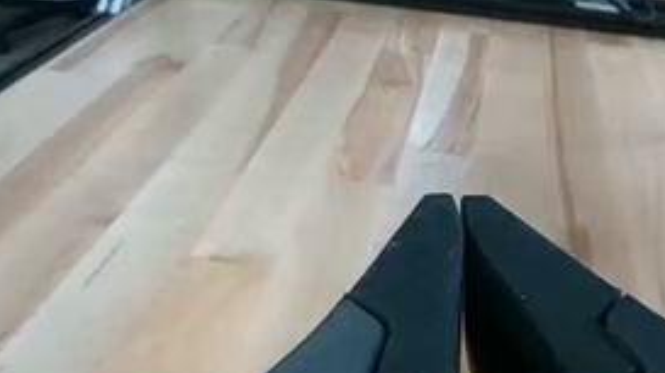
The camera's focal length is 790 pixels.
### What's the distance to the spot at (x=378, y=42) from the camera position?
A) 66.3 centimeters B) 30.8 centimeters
A

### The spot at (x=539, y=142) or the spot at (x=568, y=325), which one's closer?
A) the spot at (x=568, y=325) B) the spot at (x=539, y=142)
A

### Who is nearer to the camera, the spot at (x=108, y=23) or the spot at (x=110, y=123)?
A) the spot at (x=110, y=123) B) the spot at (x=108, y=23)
A

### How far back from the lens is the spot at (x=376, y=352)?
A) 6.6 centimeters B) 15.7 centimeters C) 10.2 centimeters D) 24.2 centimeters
A

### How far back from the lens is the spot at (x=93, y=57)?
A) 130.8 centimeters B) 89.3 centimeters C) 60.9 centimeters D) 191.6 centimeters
C

